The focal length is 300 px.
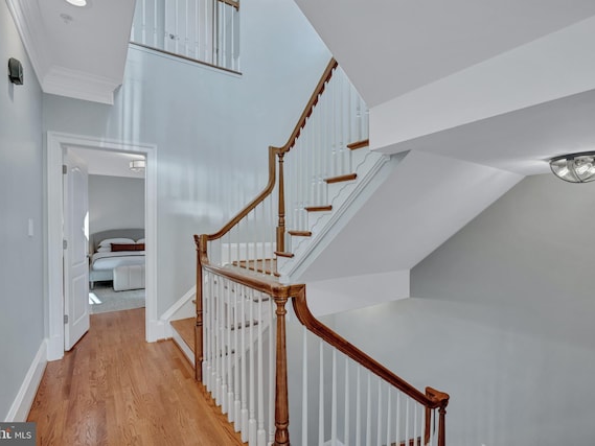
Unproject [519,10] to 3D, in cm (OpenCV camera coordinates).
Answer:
(71, -68, 98)

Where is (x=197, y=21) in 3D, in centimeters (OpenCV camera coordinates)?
(-121, -243, 367)

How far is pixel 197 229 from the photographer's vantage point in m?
3.51

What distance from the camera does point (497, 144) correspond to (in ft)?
4.95

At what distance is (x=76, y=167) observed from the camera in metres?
3.21

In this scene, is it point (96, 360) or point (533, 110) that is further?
point (96, 360)

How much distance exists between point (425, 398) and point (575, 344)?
1238mm

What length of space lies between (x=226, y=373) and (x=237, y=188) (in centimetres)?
227

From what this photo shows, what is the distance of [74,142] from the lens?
2826mm

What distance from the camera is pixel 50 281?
270cm

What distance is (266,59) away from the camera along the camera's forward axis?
4071 mm

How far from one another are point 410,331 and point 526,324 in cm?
112

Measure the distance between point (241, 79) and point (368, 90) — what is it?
9.17 feet

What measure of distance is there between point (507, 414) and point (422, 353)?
32.2 inches

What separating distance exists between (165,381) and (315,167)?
204 cm

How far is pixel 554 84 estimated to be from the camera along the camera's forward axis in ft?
3.27

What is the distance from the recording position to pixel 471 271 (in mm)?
2835

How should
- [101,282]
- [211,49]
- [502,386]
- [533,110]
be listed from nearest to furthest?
1. [533,110]
2. [502,386]
3. [211,49]
4. [101,282]

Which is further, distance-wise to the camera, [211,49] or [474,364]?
[211,49]

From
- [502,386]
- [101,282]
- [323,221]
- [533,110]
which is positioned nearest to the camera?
[533,110]

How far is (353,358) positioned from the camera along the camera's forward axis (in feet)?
5.17

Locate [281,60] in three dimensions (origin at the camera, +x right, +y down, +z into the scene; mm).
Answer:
(-216, -2255, 4212)

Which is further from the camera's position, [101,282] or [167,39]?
[101,282]
